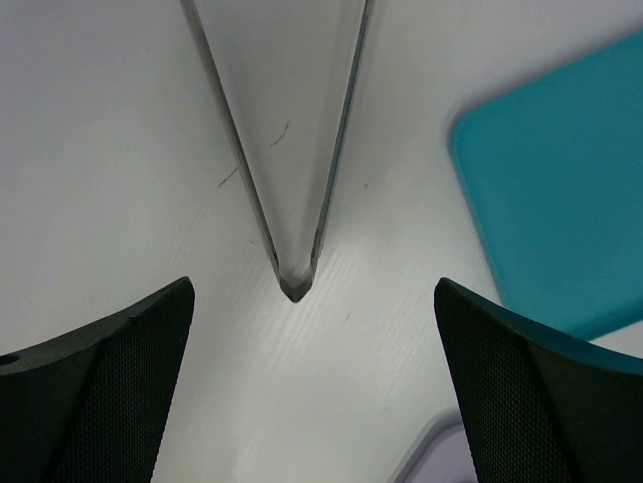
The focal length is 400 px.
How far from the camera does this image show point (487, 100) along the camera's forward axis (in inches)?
9.83

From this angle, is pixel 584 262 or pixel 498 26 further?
pixel 584 262

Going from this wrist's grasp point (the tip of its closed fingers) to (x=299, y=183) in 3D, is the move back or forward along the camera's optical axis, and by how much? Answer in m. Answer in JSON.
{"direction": "forward", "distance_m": 0.110}

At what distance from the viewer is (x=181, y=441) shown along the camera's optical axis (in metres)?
0.305

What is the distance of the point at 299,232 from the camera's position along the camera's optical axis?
268 millimetres

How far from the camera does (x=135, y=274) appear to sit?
27.1cm

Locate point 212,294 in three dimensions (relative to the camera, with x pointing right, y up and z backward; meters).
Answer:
(-0.077, -0.035, -0.277)

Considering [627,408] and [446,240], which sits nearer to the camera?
[627,408]

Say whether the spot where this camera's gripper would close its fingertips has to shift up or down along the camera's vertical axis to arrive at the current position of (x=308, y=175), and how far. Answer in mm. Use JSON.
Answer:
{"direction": "up", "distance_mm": 63}

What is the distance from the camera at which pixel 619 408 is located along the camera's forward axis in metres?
0.061

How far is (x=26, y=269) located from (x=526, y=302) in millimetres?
353

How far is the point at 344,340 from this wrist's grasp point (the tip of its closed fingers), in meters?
0.149

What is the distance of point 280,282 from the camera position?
0.276 m

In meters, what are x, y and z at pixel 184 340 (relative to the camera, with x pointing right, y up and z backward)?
(-0.049, -0.034, -0.140)

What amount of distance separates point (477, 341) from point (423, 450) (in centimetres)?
24.1

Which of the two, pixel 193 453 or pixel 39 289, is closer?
pixel 39 289

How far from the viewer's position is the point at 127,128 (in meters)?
0.248

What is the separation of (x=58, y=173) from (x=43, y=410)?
235 millimetres

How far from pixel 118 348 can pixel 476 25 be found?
258 mm

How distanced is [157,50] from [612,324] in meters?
0.364

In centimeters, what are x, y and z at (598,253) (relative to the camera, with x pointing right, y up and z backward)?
(19.5, -0.7, -27.6)

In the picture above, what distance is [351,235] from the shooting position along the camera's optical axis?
0.883ft

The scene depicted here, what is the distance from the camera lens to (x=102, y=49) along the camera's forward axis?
23.7 cm

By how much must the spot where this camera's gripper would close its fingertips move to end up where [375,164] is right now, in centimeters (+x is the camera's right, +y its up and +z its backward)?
(3.8, 7.0, -10.9)

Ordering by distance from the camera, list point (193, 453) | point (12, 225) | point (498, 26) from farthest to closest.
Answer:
point (193, 453), point (12, 225), point (498, 26)

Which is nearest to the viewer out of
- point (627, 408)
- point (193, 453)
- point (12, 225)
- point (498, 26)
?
point (627, 408)
